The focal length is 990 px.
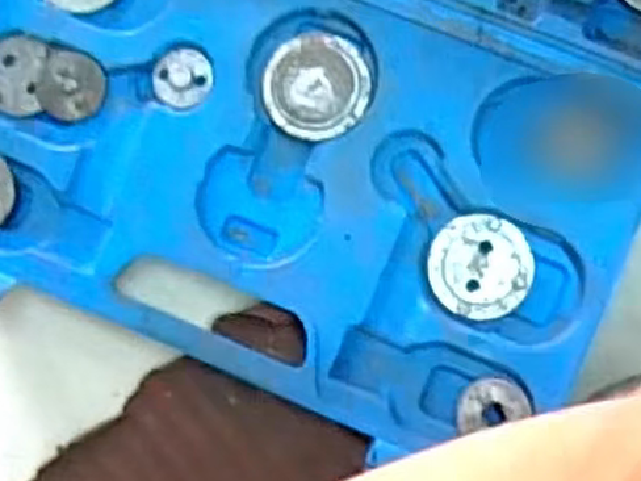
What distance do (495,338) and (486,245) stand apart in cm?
4.5

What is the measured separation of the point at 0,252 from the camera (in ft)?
1.66

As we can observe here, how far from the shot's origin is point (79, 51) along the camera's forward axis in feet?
1.66

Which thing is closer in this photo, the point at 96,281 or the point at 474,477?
the point at 474,477

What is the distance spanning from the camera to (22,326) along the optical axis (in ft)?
1.75

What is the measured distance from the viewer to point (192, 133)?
495mm

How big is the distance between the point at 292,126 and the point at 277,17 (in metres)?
0.06

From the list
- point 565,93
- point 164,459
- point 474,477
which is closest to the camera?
point 474,477

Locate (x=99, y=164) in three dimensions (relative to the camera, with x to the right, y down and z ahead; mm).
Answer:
(-112, -38, 503)

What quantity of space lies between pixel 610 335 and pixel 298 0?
8.92 inches

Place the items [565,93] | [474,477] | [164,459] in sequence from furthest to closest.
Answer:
[164,459], [565,93], [474,477]

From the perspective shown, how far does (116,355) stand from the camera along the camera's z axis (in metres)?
0.53

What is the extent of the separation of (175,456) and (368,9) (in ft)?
0.81

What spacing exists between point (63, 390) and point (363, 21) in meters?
0.25

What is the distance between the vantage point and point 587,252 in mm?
465

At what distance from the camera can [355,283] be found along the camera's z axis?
481mm

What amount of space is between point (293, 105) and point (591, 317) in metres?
0.17

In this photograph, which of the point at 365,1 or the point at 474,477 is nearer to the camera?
the point at 474,477

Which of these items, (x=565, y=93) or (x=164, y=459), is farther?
(x=164, y=459)

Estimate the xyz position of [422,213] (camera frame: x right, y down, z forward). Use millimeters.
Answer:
(50, -13, 481)

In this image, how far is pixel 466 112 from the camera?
47.3 centimetres

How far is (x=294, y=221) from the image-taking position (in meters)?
0.49

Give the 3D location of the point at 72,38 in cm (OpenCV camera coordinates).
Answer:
(-12.7, -10.3, 50.6)
